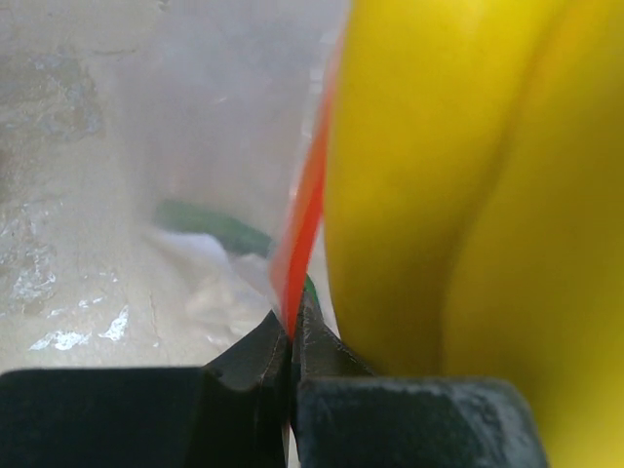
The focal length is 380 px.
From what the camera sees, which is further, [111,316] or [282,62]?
[282,62]

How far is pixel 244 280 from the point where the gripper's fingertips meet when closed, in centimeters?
21.0

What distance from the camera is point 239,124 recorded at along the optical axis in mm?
360

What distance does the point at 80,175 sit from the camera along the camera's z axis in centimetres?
31.3

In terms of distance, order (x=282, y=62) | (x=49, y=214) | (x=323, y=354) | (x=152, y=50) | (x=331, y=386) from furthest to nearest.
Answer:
(x=282, y=62) > (x=152, y=50) > (x=49, y=214) > (x=323, y=354) > (x=331, y=386)

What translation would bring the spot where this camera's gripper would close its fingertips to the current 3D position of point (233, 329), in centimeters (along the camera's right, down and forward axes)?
(-6.7, 5.8, 19.4)

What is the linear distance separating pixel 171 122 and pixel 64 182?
0.332 feet

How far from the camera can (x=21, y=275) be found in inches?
11.57

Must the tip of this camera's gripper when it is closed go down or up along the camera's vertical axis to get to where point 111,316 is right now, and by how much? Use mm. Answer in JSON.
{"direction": "down", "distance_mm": 41}

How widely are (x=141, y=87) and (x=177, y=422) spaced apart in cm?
36.9

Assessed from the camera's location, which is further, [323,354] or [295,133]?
[295,133]

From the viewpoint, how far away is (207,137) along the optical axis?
1.147ft

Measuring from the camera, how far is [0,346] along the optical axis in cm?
28.6

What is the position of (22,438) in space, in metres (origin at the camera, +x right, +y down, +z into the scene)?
(-0.023, 0.016, 0.029)

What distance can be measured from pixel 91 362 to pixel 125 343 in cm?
2.8

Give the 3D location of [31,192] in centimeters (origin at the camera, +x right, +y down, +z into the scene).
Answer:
(-22.9, -3.6, 30.1)

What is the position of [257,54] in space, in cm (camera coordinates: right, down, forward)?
(-5.8, -18.1, 37.2)

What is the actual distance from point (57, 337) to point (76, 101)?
0.641 feet

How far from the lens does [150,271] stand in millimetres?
324

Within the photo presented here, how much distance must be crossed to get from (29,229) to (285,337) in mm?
300

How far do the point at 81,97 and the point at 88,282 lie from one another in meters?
0.156

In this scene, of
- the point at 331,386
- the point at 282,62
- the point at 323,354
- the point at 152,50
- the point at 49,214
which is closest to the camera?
the point at 331,386

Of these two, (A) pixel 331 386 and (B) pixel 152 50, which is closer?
(A) pixel 331 386

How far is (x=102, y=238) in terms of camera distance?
31.5cm

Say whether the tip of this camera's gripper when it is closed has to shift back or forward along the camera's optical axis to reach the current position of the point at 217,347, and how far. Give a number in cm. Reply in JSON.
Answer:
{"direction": "forward", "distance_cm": 18.9}

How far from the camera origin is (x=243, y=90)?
0.365m

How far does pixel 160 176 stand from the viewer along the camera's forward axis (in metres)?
0.334
